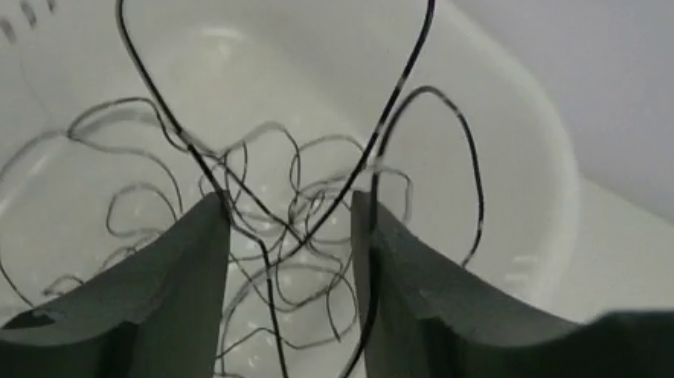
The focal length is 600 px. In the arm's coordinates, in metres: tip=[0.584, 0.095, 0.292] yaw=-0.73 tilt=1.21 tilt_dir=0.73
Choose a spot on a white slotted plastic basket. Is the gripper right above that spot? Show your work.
White slotted plastic basket: at (252, 41)
Going straight down, the gripper lands at: (180, 279)
Gap right in the picture ~ 0.041 m
Gap up in the picture ~ 0.168 m
Picture right, in the arm's axes = (cos(yaw), sin(yaw)) = (cos(-0.73), sin(-0.73)) = (0.745, -0.667)
Picture up, in the arm's axes = (-sin(yaw), cos(yaw)) = (0.667, 0.745)
Move = gap right * picture right + gap up * picture up = 0.041 * (0.745, -0.667) + 0.168 * (0.667, 0.745) = (0.143, 0.098) m
New position = tip + move = (0.584, 0.095) + (0.143, 0.098) = (0.727, 0.193) m
Length of the move = sqrt(0.143**2 + 0.098**2) = 0.173 m
Lined up (within 0.02 m)? 0.173 >= 0.02, so no
